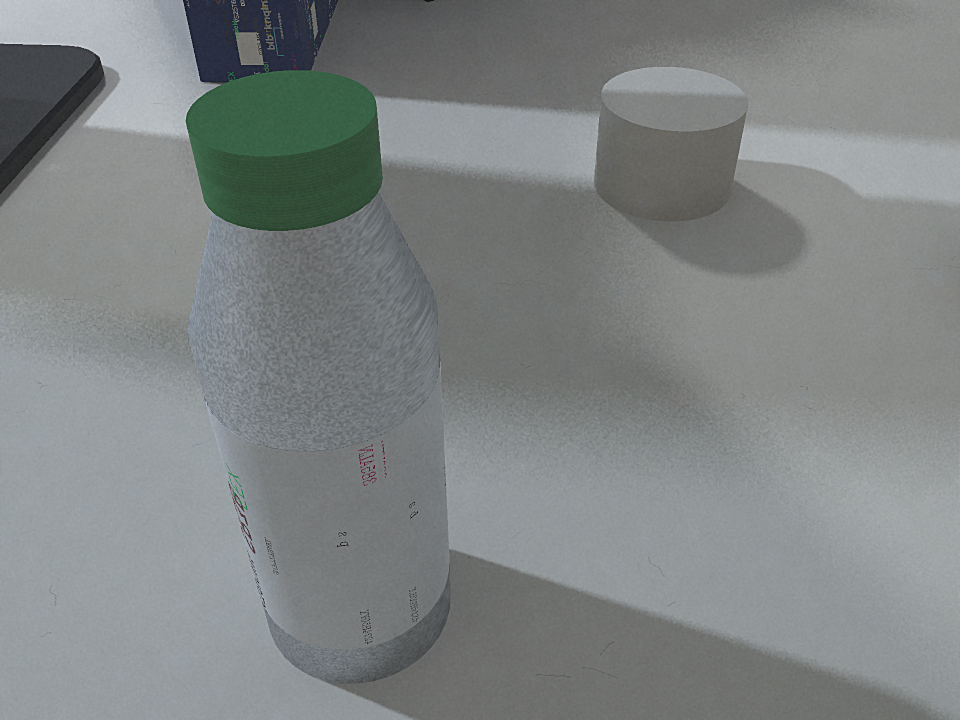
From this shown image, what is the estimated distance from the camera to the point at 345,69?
0.477m

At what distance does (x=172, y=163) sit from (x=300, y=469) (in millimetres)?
278

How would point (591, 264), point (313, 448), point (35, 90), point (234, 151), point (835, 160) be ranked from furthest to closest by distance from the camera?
1. point (35, 90)
2. point (835, 160)
3. point (591, 264)
4. point (313, 448)
5. point (234, 151)

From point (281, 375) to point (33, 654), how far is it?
0.123 m

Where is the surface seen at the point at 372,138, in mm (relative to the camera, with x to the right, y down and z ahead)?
(-17, -35, 146)

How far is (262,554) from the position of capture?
0.636 ft

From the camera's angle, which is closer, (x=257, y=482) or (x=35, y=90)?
(x=257, y=482)

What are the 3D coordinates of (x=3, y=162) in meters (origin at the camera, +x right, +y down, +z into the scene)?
(-0.200, -0.083, 0.387)

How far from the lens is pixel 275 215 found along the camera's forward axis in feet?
0.467

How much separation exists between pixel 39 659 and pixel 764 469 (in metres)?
0.199

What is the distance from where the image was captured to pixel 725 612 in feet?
0.761

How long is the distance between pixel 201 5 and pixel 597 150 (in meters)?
0.209

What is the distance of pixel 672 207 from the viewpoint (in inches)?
14.29

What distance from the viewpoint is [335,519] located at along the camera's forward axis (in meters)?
0.178

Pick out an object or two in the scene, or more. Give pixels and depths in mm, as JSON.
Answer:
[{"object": "cylinder", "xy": [668, 142], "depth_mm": 345}]

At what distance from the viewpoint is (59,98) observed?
16.97 inches

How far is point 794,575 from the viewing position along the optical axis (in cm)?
24.0
